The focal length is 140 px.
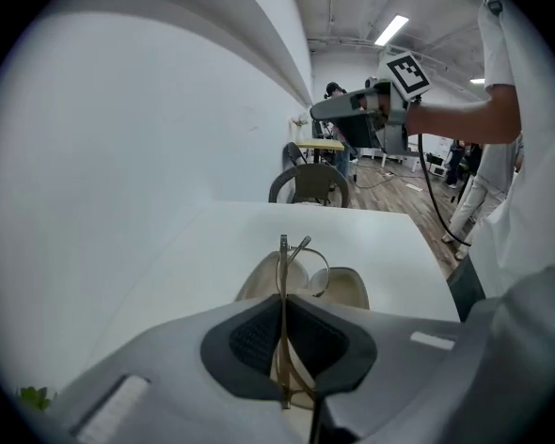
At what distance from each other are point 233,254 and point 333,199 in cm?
180.7

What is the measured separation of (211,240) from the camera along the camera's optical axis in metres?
0.309

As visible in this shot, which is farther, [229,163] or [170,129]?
[229,163]

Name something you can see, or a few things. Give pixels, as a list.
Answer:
- open case [344,290]

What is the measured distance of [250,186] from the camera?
74.3cm

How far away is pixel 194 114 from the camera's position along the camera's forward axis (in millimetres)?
333

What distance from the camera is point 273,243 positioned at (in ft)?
0.932

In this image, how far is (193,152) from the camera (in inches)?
14.35

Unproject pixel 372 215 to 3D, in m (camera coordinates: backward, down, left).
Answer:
(-0.318, -0.017, -0.242)

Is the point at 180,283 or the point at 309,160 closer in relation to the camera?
the point at 180,283

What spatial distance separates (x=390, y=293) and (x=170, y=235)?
1.586 ft

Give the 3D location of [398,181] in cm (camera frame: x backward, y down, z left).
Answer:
(-227.4, -85.2, -242.7)

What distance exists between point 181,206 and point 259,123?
2.253 ft

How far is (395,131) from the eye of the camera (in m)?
0.150

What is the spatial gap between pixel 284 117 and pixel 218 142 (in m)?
1.120

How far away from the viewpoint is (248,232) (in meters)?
0.317

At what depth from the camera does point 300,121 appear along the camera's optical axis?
4.538 ft

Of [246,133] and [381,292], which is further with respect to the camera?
[246,133]
